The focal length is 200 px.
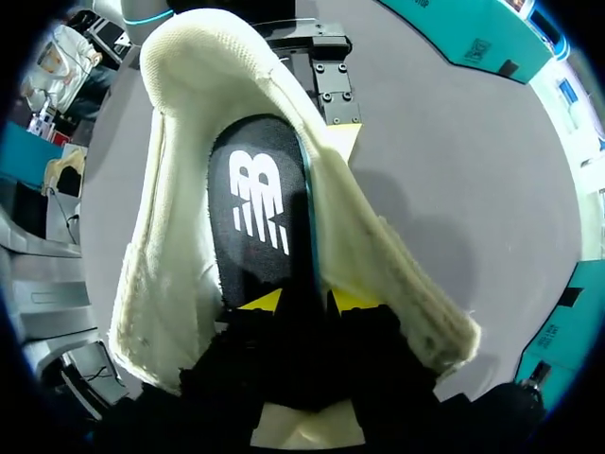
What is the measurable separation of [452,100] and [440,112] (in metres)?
0.034

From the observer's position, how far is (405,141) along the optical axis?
14.2cm

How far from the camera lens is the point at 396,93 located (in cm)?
14.9

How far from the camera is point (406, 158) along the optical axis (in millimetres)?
140

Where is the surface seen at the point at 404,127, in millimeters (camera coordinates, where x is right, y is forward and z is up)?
(83, 143, 77)

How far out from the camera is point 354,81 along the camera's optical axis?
0.153m

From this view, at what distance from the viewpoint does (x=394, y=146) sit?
142mm

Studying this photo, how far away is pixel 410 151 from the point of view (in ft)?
0.460

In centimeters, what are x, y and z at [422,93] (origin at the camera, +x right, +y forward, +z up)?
(11.5, 14.7, 12.4)

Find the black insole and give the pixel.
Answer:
[255,200]

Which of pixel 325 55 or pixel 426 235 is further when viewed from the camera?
pixel 426 235

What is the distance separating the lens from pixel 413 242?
0.132 m

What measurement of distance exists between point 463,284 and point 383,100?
17.4 cm

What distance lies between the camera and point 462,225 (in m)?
0.129

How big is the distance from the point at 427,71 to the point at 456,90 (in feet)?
0.129

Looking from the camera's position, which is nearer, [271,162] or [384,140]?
[271,162]

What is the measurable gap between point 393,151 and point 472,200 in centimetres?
8.5

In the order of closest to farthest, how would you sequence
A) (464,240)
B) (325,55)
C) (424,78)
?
(325,55) < (464,240) < (424,78)
